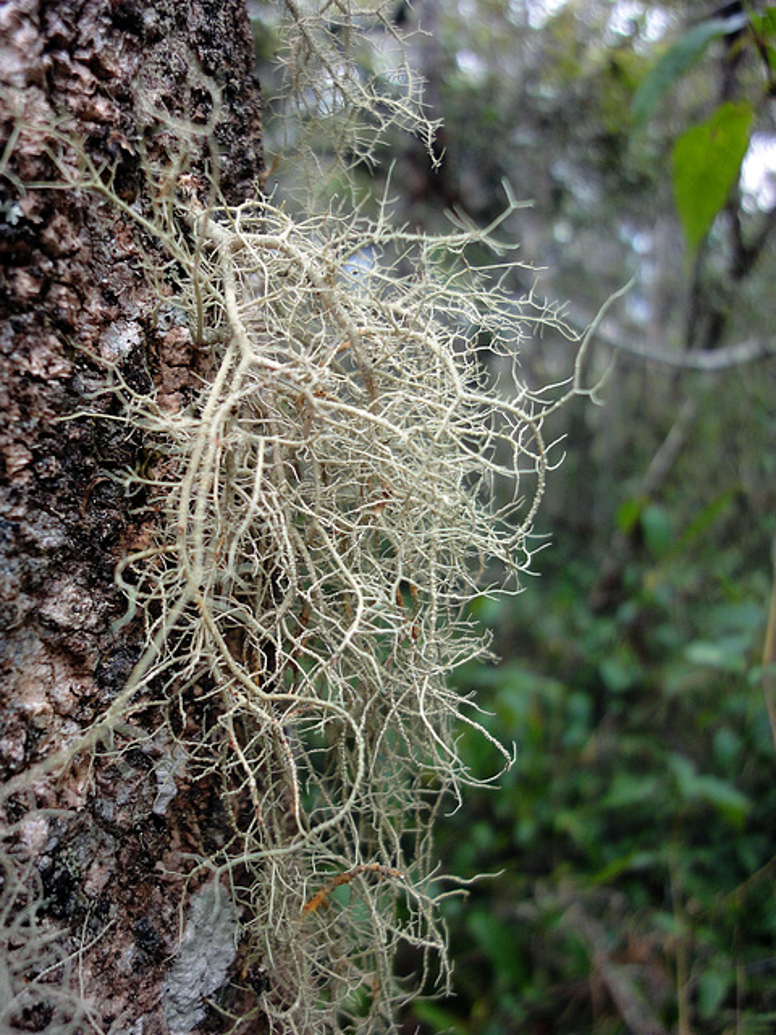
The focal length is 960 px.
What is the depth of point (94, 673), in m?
0.31
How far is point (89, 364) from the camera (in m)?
0.31
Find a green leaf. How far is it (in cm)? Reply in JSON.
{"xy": [708, 168], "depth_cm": 45.8}
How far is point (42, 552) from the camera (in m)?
0.30
